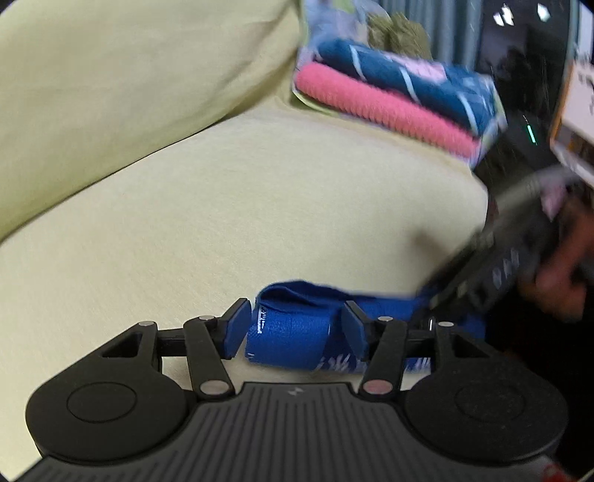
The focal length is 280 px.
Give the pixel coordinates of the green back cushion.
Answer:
[130,74]

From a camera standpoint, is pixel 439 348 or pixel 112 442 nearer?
pixel 112 442

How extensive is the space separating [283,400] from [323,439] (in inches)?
0.60

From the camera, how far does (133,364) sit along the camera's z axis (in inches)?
2.56

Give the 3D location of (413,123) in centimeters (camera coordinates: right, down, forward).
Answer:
(33.3, -38.8, 73.3)

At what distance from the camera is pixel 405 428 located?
0.050 meters

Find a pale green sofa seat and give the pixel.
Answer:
(260, 208)

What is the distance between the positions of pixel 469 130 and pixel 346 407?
854mm

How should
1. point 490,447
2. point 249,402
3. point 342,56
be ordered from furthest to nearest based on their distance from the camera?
point 342,56, point 249,402, point 490,447

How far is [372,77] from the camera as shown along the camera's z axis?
2.461 feet

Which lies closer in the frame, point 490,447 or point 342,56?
point 490,447

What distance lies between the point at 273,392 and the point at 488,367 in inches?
2.42

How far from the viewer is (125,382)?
0.189 feet

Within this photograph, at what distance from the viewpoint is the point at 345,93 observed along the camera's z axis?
0.808m

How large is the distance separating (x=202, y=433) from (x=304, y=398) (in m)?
0.026

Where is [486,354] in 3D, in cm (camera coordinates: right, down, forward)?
(5.8, 3.2, 7.0)

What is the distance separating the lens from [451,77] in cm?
75.3

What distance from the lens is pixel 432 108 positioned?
0.688 metres

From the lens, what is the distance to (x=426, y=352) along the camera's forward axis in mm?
89
